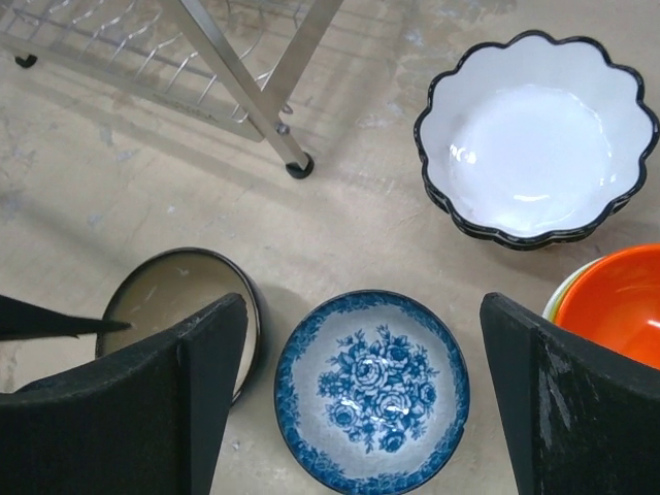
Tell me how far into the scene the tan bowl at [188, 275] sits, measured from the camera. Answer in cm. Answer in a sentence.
The range from the camera to the tan bowl at [188, 275] is 32.1 cm.
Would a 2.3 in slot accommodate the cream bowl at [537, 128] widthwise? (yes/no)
no
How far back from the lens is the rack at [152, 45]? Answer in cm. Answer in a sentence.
The distance from the camera to the rack at [152, 45] is 46.5 cm.
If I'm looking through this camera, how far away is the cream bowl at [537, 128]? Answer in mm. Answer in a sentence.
The cream bowl at [537, 128] sits 309 mm from the camera.
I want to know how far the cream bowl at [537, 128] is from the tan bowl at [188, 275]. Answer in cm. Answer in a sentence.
The distance of the cream bowl at [537, 128] from the tan bowl at [188, 275] is about 26.7 cm.
